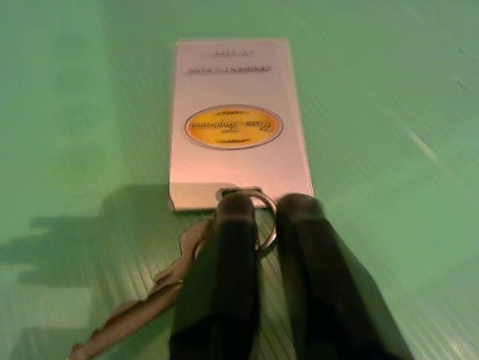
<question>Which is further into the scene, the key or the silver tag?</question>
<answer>the silver tag</answer>
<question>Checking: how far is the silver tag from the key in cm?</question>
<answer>around 7.2 cm</answer>
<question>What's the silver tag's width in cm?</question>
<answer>around 4.9 cm</answer>
